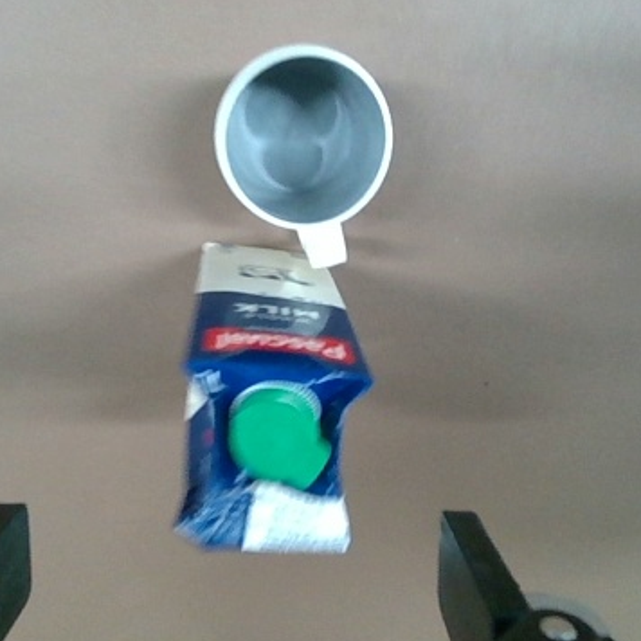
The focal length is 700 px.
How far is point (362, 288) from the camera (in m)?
0.44
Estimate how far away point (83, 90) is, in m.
0.40
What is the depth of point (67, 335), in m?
0.44
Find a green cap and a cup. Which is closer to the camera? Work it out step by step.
Green cap: at (279, 443), depth ~ 24.8 cm
Cup: at (303, 128), depth ~ 40.1 cm
Depths: 24.8 < 40.1
Answer: green cap
